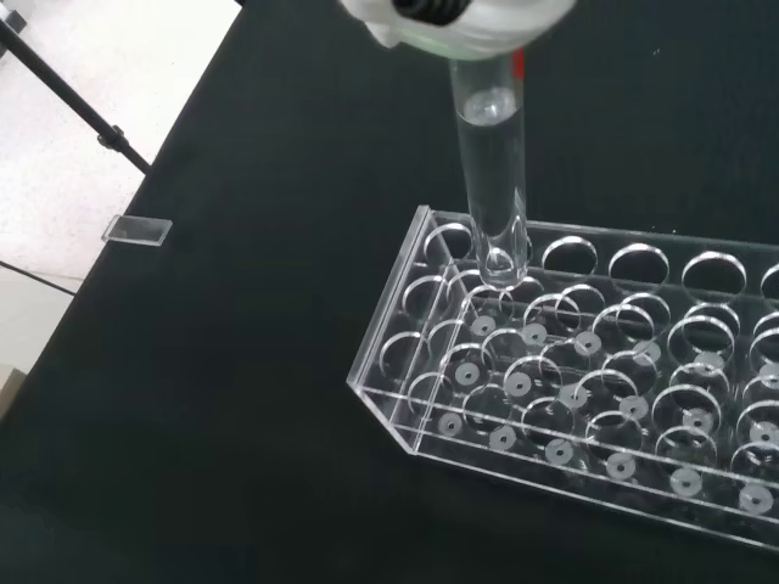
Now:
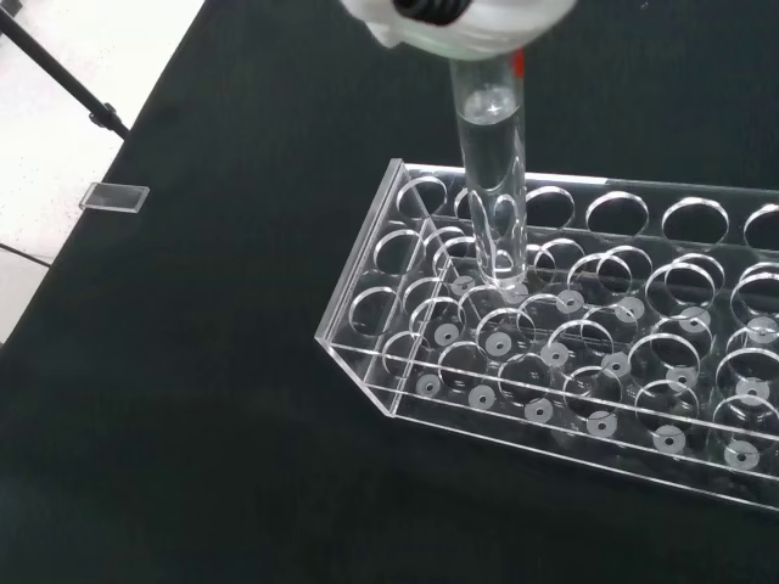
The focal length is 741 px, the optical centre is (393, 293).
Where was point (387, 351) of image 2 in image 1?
[413, 392]
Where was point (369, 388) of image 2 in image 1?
[394, 428]
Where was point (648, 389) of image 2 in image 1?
[667, 436]
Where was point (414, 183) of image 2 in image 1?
[440, 229]
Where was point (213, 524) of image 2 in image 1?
[238, 558]
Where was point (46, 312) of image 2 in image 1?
[70, 343]
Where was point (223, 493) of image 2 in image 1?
[247, 527]
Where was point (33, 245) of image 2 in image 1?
[35, 261]
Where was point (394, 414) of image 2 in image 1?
[416, 451]
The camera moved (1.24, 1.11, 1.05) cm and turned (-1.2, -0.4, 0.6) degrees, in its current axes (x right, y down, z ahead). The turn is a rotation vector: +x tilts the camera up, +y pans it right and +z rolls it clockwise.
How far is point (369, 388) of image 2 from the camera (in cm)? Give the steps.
Match in image 1: (394, 428)
Lens distortion: small
With the camera's turn undone = (394, 428) rotated by (1.2, 0.4, -0.6) degrees = (400, 412)
Disparity in x = 400 - 369 = 31 px
Pixels from centre = 400 - 393 = 7 px
Depth = (focal length * move right - pixels from centre * move ahead) / disparity = (741 * 1.24 - 7 * 1.05) / 31 = (918.84 - 7.35) / 31 = 911.49 / 31 = 29.4 cm
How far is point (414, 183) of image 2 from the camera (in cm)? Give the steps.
Match in image 1: (440, 229)
Lens distortion: small
With the camera's turn undone = (440, 229) rotated by (1.2, 0.4, -0.6) degrees = (445, 213)
Disparity in x = 445 - 414 = 31 px
Pixels from centre = 445 - 393 = 52 px
Depth = (focal length * move right - pixels from centre * move ahead) / disparity = (741 * 1.24 - 52 * 1.05) / 31 = (918.84 - 54.6) / 31 = 864.24 / 31 = 27.9 cm
